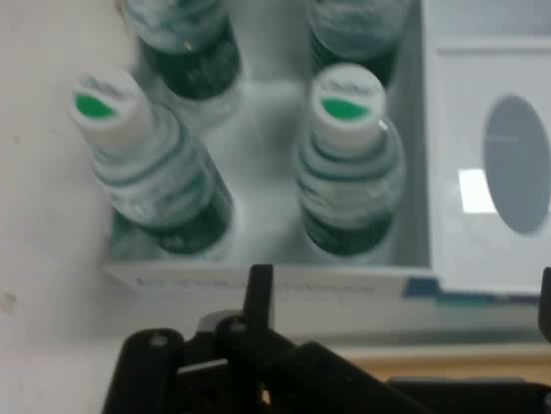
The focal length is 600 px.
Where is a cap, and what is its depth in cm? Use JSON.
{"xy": [348, 104], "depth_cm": 24.9}
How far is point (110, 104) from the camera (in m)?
0.259
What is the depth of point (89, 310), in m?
0.419
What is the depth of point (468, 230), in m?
0.354
